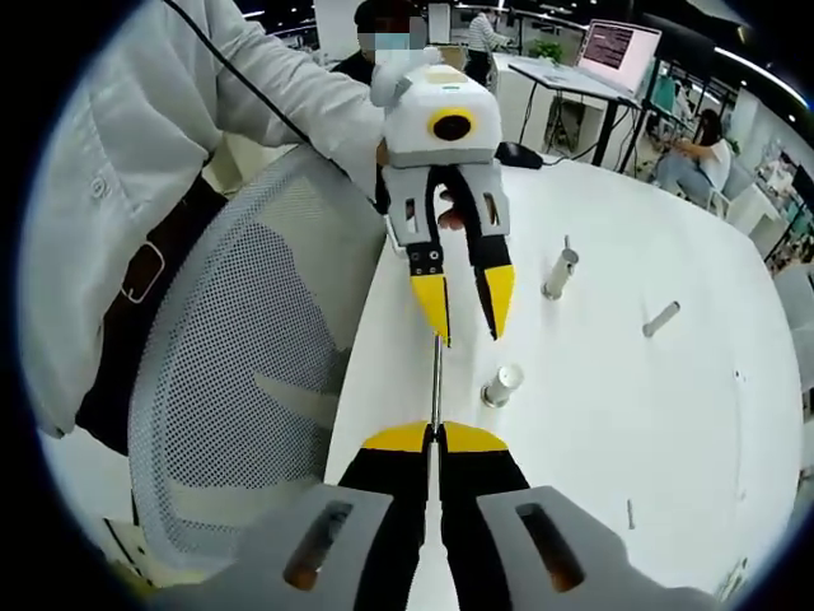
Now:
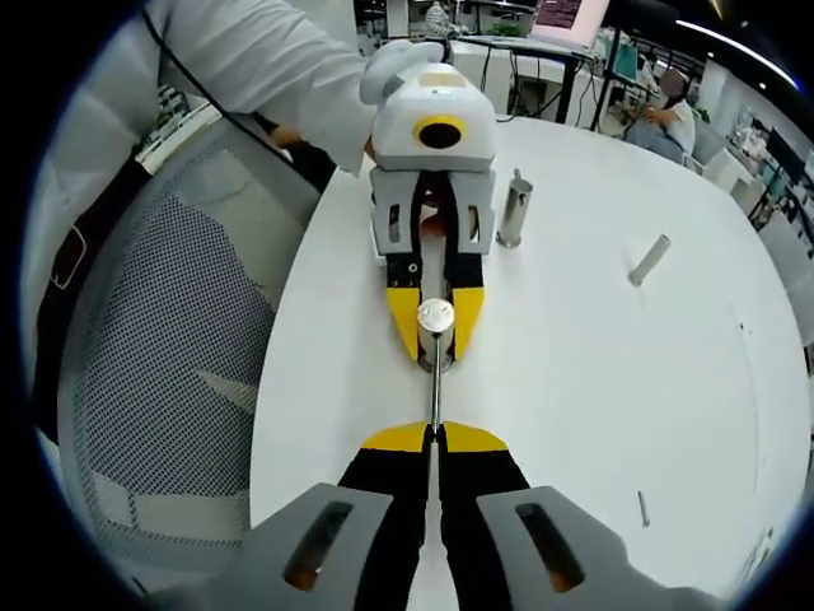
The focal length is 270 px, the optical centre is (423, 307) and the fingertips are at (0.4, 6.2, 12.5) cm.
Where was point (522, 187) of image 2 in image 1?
[570, 259]
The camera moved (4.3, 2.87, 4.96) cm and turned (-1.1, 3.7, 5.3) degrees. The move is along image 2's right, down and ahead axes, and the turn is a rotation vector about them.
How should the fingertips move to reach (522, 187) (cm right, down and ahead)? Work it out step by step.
Same point in image 1: (570, 259)
Lens distortion: too large to triangulate
Depth by eye ≈ 18.7 cm
Right of the camera ≈ 7.7 cm
Down from the camera ≈ -9.4 cm
Offset = (right, down, depth) − fingertips = (7.7, -9.4, 18.7) − (0.4, 6.2, 12.5) = (7.3, -15.6, 6.2) cm
Between the fingers? no
